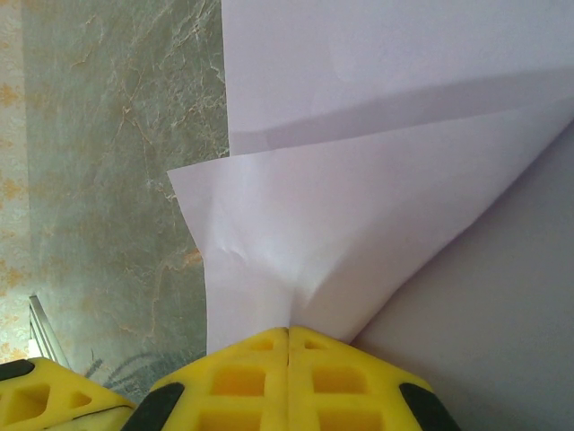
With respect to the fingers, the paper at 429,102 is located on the right.
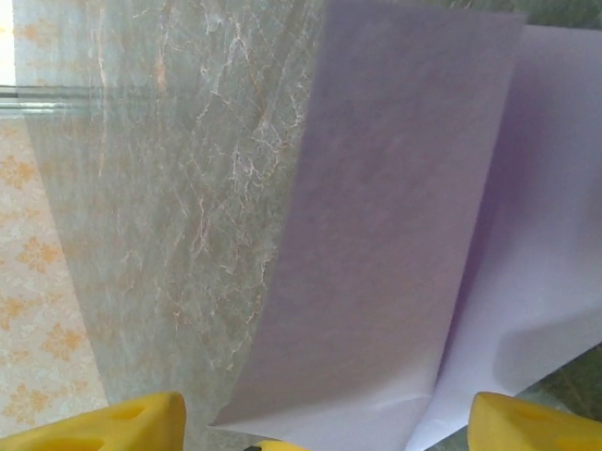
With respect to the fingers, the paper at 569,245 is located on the right.
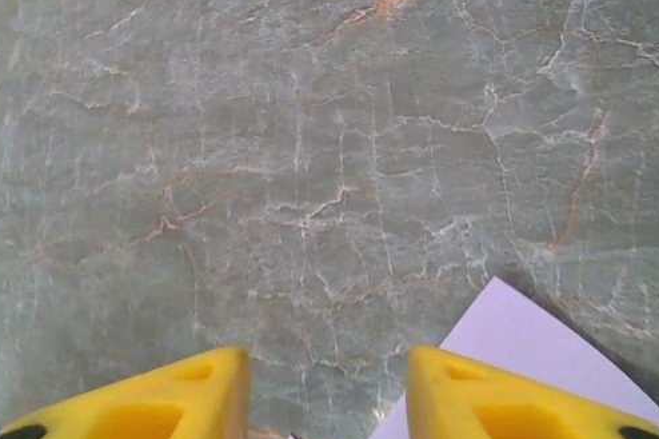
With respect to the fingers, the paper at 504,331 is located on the right.
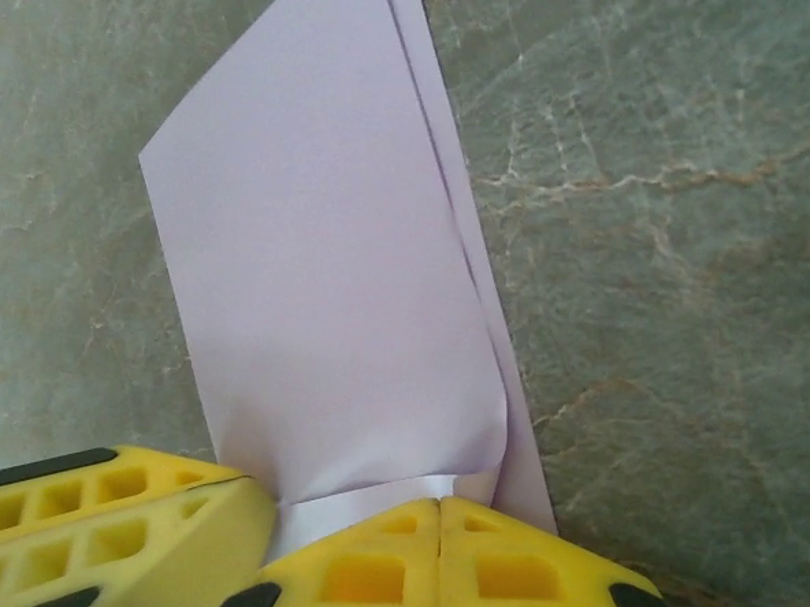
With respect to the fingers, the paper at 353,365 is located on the left.
